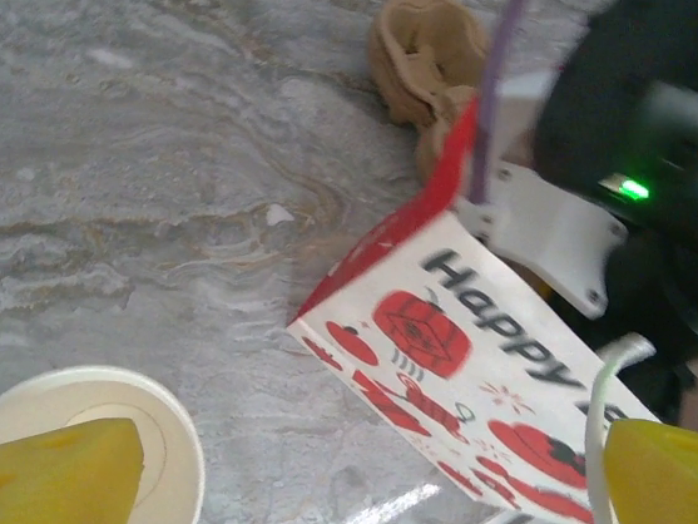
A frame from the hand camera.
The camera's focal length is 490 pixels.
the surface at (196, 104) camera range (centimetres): 41
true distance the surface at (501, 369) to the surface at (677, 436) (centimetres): 12
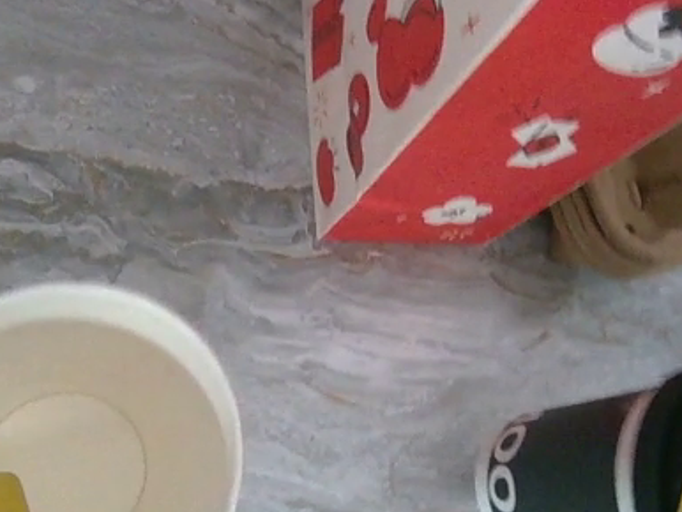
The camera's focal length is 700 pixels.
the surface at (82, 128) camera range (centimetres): 37
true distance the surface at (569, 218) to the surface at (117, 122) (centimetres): 26
